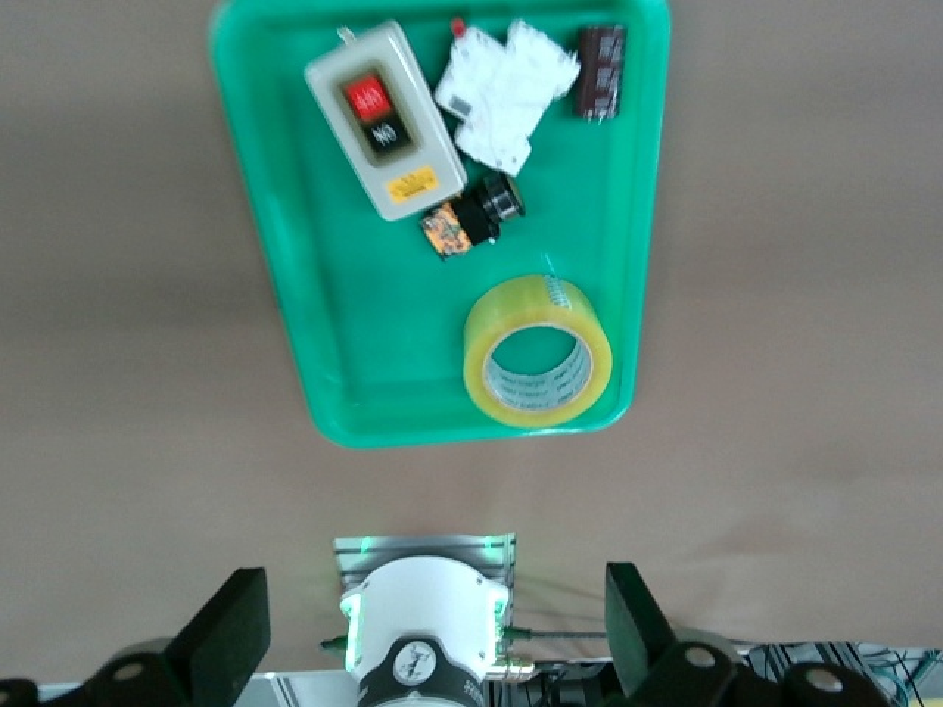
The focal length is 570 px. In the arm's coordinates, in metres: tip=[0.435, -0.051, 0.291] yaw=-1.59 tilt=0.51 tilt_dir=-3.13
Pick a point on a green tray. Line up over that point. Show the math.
Green tray: at (374, 310)
Spot straight below the gripper: (451, 229)
Error right in the image ≈ -0.062 m
Error up in the image ≈ -0.074 m
Image right, in the arm's axes = (cos(yaw), sin(yaw)) = (cos(-1.59), sin(-1.59)) = (-0.019, -1.000)
Image up, in the arm's axes = (-sin(yaw), cos(yaw)) = (1.000, -0.019)
Move = error right · image right + error up · image up = -0.062 · (-0.019, -1.000) + (-0.074) · (1.000, -0.019) = (-0.073, 0.063) m
Goal = tip + move = (0.435, -0.051) + (-0.073, 0.063) = (0.362, 0.012) m
Length of the move = √((-0.073)² + 0.063²) = 0.096 m
Lined up before moving (within 0.02 m)? 0.096 ≥ 0.02, so no
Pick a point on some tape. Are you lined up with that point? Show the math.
Tape: at (548, 398)
Spot straight below the gripper: (451, 229)
Error right in the image ≈ 0.073 m
Error up in the image ≈ -0.138 m
Image right, in the arm's axes = (cos(yaw), sin(yaw)) = (cos(-1.59), sin(-1.59)) = (-0.019, -1.000)
Image up, in the arm's axes = (-sin(yaw), cos(yaw)) = (1.000, -0.019)
Move = error right · image right + error up · image up = 0.073 · (-0.019, -1.000) + (-0.138) · (1.000, -0.019) = (-0.139, -0.070) m
Goal = tip + move = (0.435, -0.051) + (-0.139, -0.070) = (0.296, -0.121) m
Length of the move = √((-0.139)² + (-0.070)²) = 0.156 m
Lined up (within 0.02 m)? 0.156 ≥ 0.02, so no
